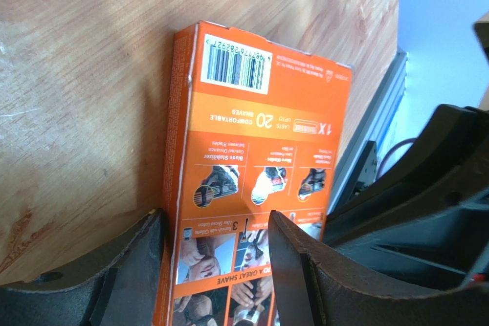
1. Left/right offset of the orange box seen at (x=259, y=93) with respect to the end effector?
Best guess: 1.8 cm to the right.
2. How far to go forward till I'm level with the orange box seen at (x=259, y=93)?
It's 3.9 cm.
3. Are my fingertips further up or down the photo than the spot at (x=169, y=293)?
The fingertips are further up in the photo.
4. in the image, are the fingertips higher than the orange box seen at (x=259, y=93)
No.
